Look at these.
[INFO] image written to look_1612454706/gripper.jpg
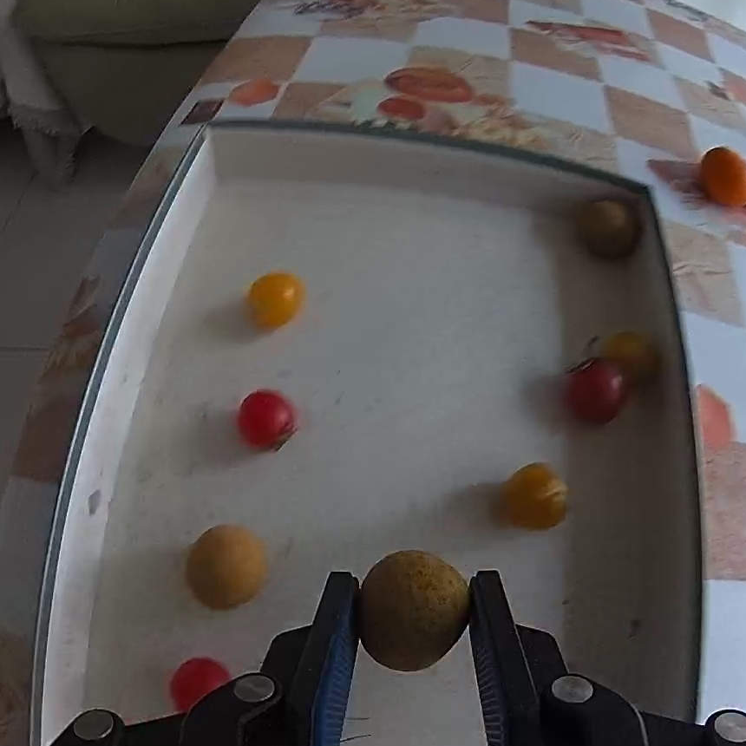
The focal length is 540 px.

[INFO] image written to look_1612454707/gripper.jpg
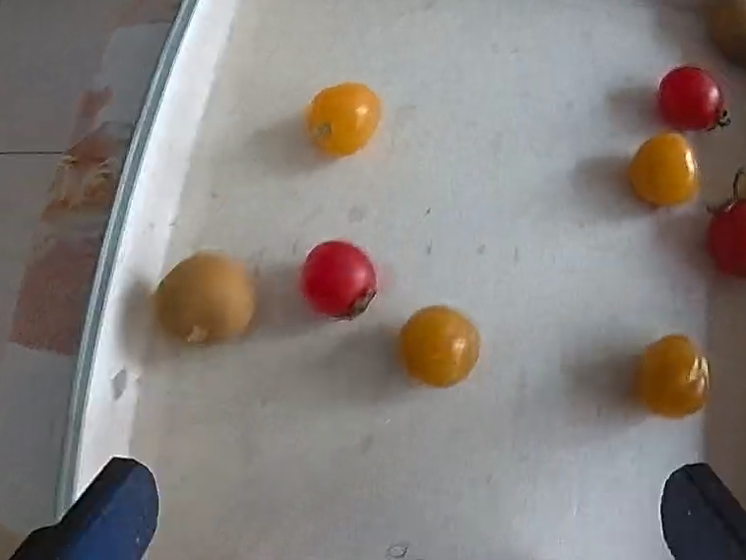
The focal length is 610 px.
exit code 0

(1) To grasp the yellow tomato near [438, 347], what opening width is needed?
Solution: about 2.2 centimeters
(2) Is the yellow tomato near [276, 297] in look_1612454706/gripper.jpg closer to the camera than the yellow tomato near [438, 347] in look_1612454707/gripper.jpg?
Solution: no
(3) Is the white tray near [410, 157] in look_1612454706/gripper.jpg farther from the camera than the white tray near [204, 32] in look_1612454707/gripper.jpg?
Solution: yes
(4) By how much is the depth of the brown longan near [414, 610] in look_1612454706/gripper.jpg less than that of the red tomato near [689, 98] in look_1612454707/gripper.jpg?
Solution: 6.7 centimeters
